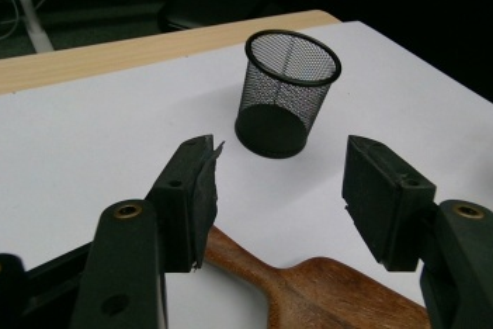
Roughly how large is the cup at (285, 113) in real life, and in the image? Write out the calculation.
Physical size ≈ 12.8 cm
Endpoints: (279, 158), (296, 33)
Size in pixels = √((296 − 279)² + (158 − 33)²) = 126 px
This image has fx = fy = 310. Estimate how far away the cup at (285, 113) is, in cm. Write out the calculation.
Depth = focal length × physical size ÷ size in pixels = 310 × 12.8 ÷ 126 = 31.5 cm
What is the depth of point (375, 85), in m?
0.465
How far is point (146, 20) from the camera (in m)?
1.672
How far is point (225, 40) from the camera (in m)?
0.494
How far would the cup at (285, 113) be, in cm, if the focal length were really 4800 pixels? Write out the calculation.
Depth = focal length × physical size ÷ size in pixels = 4800 × 12.8 ÷ 126 = 487.6 cm
